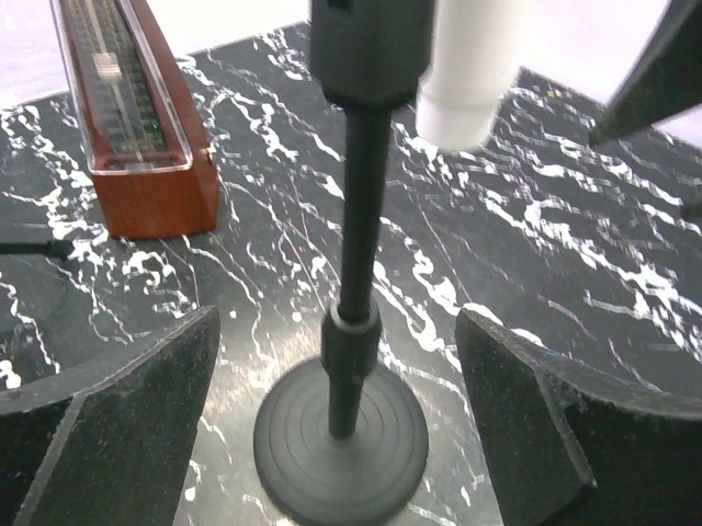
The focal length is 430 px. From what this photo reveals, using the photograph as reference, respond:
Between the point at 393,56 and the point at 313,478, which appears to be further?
the point at 313,478

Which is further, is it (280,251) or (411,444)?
(280,251)

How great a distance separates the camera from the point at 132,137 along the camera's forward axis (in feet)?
1.070

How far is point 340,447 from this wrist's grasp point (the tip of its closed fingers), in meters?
0.149

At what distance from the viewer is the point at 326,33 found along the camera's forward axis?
0.262 feet

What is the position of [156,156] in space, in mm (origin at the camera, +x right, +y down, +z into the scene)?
(-148, -88, 339)

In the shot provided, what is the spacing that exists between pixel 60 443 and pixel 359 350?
113 mm

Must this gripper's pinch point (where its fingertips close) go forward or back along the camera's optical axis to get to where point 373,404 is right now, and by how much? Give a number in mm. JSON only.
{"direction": "forward", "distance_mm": 139}

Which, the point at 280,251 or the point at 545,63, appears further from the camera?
the point at 545,63

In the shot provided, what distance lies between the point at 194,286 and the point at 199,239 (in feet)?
0.170

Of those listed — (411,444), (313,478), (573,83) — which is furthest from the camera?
(573,83)

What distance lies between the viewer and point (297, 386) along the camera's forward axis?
11.50 inches

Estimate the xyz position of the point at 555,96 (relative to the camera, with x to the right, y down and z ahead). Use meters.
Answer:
(0.282, -0.225, 0.564)

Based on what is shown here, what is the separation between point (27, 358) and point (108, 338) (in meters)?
0.053

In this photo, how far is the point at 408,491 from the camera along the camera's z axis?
25.5cm

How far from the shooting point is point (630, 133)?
25.7 centimetres

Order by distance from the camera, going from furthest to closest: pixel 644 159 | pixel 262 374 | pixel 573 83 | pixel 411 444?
pixel 573 83, pixel 644 159, pixel 262 374, pixel 411 444

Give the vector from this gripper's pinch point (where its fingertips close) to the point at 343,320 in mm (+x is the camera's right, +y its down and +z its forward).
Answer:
(2, 2, 11)

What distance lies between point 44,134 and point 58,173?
0.080 meters

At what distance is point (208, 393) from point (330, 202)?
0.210m

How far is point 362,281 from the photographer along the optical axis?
143mm

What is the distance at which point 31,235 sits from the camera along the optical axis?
1.229 feet

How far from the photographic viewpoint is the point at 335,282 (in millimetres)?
355

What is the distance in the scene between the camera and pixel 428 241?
388 mm

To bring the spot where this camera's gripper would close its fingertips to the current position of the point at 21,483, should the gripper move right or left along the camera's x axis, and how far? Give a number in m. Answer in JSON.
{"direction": "left", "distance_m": 0.043}

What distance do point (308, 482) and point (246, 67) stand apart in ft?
1.738

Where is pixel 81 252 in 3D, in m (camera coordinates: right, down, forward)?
(-0.223, -0.012, 0.364)
